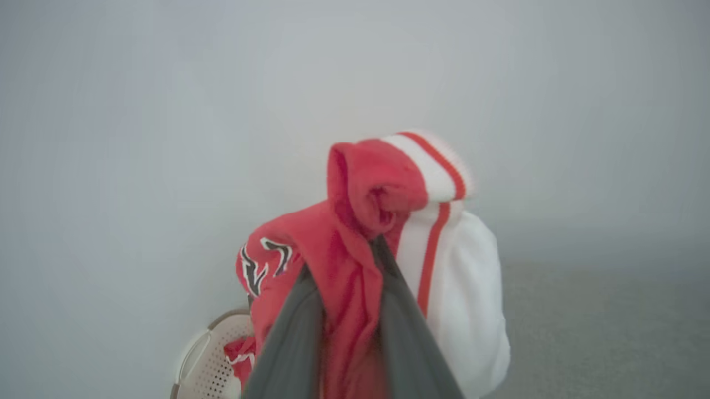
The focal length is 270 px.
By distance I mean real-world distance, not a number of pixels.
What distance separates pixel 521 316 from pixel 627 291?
136 millimetres

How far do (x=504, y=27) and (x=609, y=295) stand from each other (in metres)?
0.338

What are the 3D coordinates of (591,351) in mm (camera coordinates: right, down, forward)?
(249, 169, 273)

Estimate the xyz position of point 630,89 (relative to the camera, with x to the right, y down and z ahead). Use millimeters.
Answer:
(304, -113, 285)

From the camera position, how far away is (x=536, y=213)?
437 mm

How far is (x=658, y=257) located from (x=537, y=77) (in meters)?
0.373

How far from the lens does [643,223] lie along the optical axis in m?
0.382

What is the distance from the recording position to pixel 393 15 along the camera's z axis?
0.323m

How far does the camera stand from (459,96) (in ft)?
1.182

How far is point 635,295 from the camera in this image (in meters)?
0.308

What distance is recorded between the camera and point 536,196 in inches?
16.52

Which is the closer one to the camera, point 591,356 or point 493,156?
point 591,356

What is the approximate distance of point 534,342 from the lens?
0.955ft

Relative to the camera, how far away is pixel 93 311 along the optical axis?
0.417 m

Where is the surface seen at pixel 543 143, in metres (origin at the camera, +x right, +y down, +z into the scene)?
(0.255, -0.065, 0.363)

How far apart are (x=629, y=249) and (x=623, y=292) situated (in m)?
0.158

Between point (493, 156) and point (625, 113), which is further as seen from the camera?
point (493, 156)

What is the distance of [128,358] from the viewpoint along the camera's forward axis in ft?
1.562

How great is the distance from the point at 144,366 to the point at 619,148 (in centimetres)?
86.5

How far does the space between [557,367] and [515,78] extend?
1.054 feet

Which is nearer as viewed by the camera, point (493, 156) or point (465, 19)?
point (465, 19)
